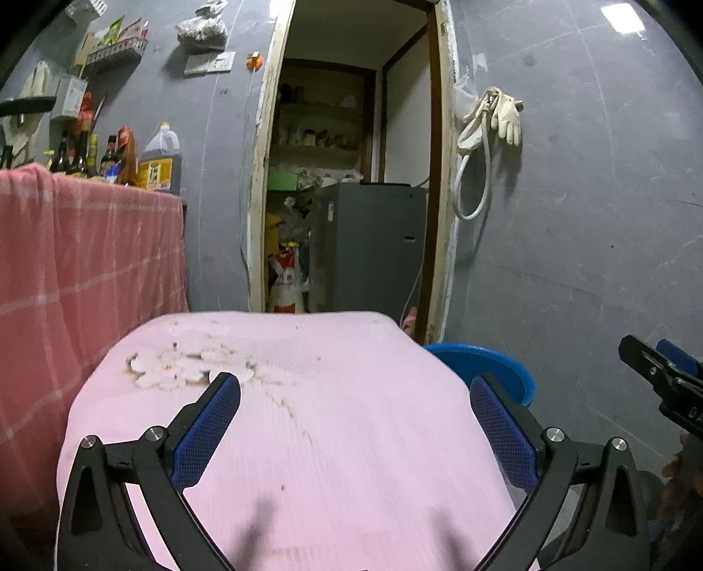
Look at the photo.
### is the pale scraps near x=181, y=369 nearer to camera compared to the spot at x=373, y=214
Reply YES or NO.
YES

